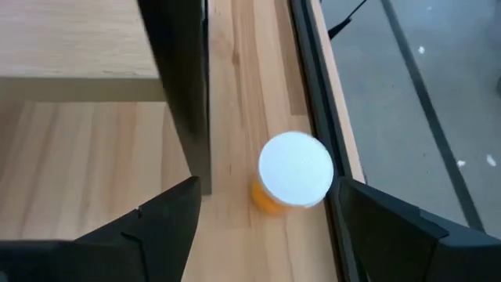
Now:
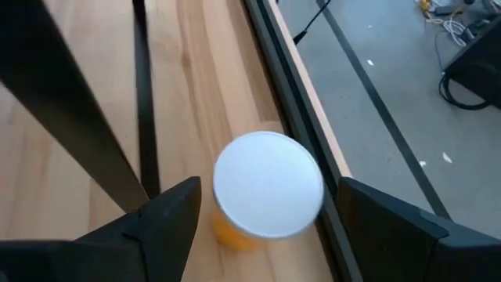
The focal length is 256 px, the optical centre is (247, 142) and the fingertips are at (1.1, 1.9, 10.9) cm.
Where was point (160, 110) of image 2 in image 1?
[213, 100]
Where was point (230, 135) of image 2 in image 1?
[266, 124]
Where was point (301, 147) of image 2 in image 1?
[321, 146]
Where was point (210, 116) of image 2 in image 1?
[252, 107]
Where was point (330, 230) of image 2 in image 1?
[335, 215]
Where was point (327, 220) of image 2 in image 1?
[333, 205]
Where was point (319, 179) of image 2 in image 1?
[331, 171]
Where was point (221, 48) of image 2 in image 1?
[265, 48]
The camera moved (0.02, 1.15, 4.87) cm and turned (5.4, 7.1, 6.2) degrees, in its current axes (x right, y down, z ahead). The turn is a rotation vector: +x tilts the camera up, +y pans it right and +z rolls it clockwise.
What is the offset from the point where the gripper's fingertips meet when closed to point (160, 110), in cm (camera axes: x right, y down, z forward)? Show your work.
Same point in image 1: (213, 100)
Lens distortion: small
Without the rotation = (213, 100) rotated by (-5.4, -7.1, -6.2) degrees = (177, 129)
Shift in y = 129 − 110 = 19 px
Pixels from centre = 129 − 142 = -13 px
Depth = (focal length × move down − pixels from centre × move ahead) / shift = (256 × 1.15 − (-13) × 4.87) / 19 = (294.4 − (-63.31)) / 19 = 357.71 / 19 = 18.8 cm
Right of the camera = (x − centre x) × depth / focal length = (160 − 247) × 18.8 / 256 = -6.4 cm
Down from the camera = (y − centre y) × depth / focal length = (110 − 142) × 18.8 / 256 = -2.4 cm
From the fingertips = (right, down, depth) − fingertips = (-6.4, -2.4, 18.8) − (1.1, 1.9, 10.9) = (-7.5, -4.3, 7.9) cm
Between the fingers? no
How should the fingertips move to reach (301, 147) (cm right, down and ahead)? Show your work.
Same point in image 1: (321, 146)
Lens distortion: small
Without the rotation = (321, 146) rotated by (-5.4, -7.1, -6.2) degrees = (289, 164)
Shift in y = 164 − 147 = 17 px
Pixels from centre = 164 − 142 = 22 px
Depth = (focal length × move down − pixels from centre × move ahead) / shift = (256 × 1.15 − 22 × 4.87) / 17 = (294.4 − 107.14) / 17 = 187.26 / 17 = 11.0 cm
Right of the camera = (x − centre x) × depth / focal length = (301 − 247) × 11.0 / 256 = 2.3 cm
Down from the camera = (y − centre y) × depth / focal length = (147 − 142) × 11.0 / 256 = 0.2 cm
From the fingertips = (right, down, depth) − fingertips = (2.3, 0.2, 11.0) − (1.1, 1.9, 10.9) = (1.2, -1.7, 0.1) cm
Between the fingers? maybe
